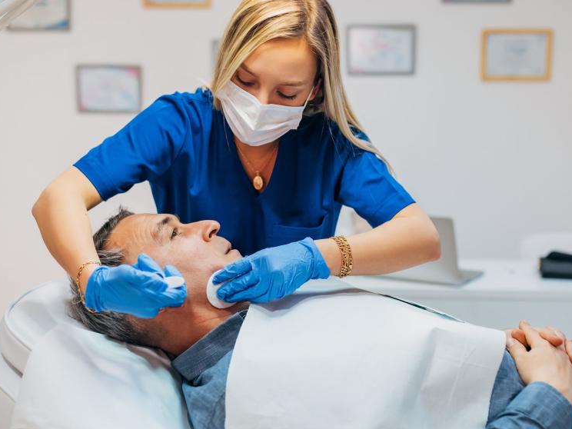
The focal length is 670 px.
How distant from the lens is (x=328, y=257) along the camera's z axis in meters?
1.25

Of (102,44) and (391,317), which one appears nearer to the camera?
(391,317)

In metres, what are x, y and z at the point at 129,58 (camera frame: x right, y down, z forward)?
(-0.83, -0.83, 3.54)

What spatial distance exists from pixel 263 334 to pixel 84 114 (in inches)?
109

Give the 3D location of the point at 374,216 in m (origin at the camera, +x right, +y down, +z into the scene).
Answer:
(0.19, 0.00, 1.44)

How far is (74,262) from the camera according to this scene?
3.61 ft

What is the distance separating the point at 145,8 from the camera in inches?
138

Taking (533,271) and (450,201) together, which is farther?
(450,201)

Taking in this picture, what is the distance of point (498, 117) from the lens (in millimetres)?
3548

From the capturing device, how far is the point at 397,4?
3.48 metres

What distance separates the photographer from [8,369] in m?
1.20

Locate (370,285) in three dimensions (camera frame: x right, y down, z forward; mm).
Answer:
(302, 253, 2385)

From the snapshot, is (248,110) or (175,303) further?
(248,110)

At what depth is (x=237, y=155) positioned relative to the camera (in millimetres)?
1491

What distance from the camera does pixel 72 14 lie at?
351 centimetres

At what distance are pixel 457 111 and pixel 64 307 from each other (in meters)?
2.68

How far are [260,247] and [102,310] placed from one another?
538mm

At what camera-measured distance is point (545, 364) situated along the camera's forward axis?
46.9 inches

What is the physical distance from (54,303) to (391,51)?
8.53 ft

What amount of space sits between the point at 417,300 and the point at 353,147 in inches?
40.1

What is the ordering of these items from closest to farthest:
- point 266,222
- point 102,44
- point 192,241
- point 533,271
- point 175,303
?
1. point 175,303
2. point 192,241
3. point 266,222
4. point 533,271
5. point 102,44

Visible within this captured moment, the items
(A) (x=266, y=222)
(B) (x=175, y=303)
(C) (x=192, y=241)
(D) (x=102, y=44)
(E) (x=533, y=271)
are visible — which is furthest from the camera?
(D) (x=102, y=44)

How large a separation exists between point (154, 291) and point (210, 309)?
0.25 meters
